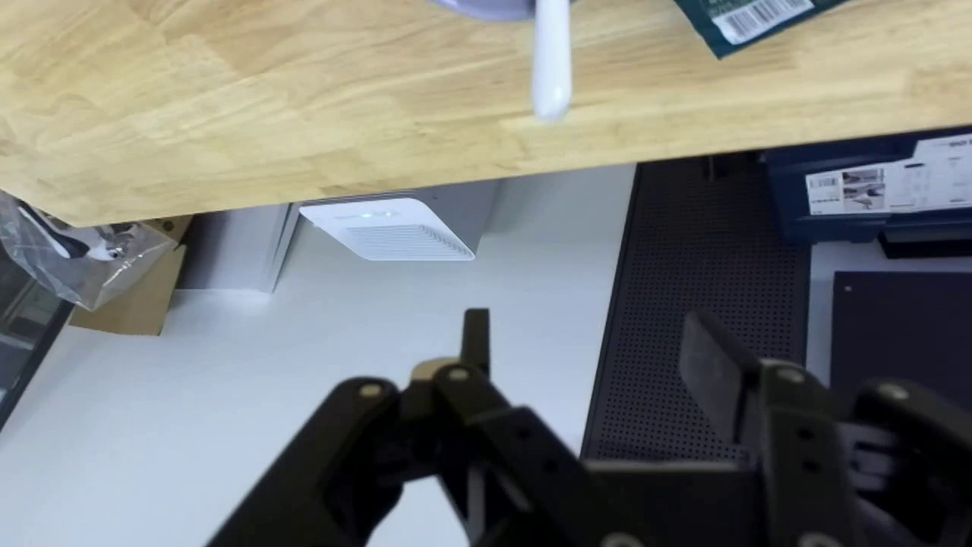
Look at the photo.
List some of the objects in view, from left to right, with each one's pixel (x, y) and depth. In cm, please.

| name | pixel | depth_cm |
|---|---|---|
| black panel | [35, 357] | 230.7 |
| clear plastic bag | [86, 268] | 199.5 |
| cardboard box | [142, 310] | 174.5 |
| white air purifier | [446, 222] | 108.7 |
| black perforated panel | [693, 241] | 99.5 |
| dark blue toolbox | [916, 187] | 69.7 |
| black panel | [916, 327] | 72.1 |

